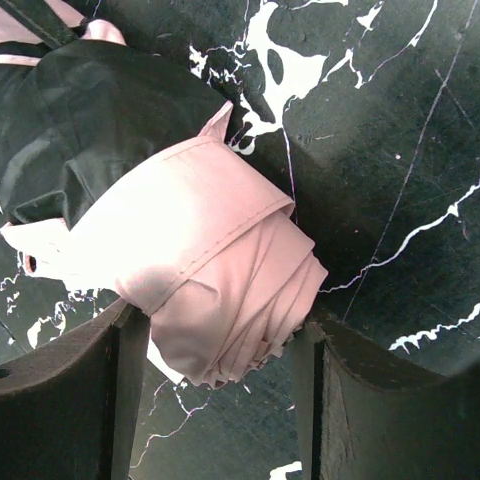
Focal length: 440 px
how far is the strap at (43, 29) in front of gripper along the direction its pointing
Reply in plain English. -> It's 3.6cm.
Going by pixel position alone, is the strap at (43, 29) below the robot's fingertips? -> No.
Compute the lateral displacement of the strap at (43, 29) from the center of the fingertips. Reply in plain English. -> 4.5cm to the left or so.
